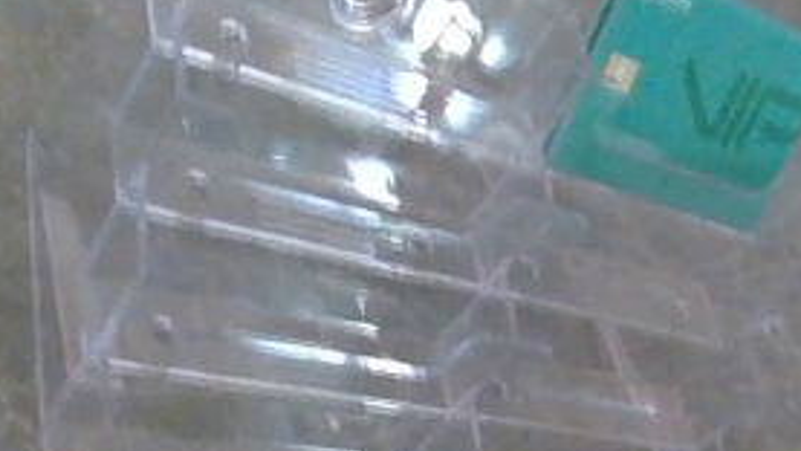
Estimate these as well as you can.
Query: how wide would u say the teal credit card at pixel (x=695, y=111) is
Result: 5.5 centimetres
